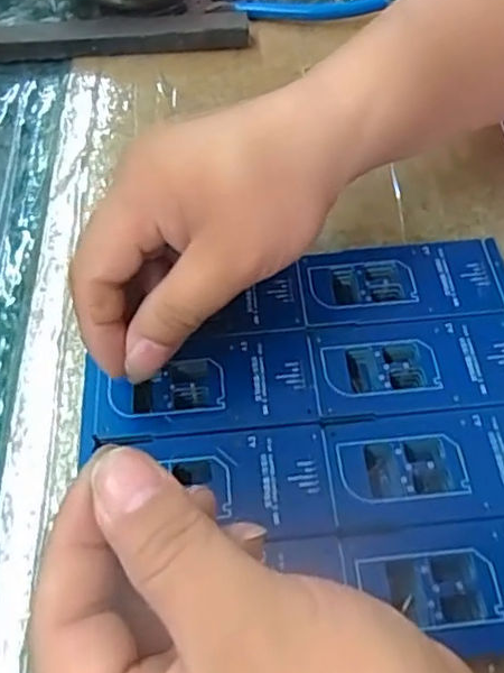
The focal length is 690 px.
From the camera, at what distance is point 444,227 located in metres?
0.357

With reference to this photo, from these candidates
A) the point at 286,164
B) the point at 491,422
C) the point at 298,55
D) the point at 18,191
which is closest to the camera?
the point at 286,164

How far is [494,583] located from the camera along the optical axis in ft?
0.869

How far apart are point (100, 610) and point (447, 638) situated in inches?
4.93

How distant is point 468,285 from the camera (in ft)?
1.048

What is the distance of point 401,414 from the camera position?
0.962ft

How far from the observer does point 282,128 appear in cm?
24.9

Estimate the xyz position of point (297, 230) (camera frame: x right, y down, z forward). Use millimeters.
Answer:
(17, -41, 261)

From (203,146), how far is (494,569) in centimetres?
18.3

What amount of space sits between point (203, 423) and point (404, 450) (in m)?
0.081

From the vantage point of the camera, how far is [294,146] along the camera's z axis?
0.825 feet

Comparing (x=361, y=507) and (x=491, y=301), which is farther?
(x=491, y=301)

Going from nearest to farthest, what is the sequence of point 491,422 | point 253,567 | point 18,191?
point 253,567 < point 491,422 < point 18,191

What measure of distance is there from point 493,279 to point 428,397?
6.9 centimetres

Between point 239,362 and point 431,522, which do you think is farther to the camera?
point 239,362

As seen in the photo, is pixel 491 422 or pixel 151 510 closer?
pixel 151 510

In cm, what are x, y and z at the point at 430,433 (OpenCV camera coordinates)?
(7.1, 3.6, 29.0)

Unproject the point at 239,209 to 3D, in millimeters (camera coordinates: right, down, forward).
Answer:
(-5, -48, 252)

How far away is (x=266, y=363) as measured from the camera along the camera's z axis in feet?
0.995

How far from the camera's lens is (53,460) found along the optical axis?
0.307m

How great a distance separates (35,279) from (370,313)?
6.51 inches

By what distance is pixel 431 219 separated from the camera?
360 millimetres

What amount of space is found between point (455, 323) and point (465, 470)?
0.206 ft
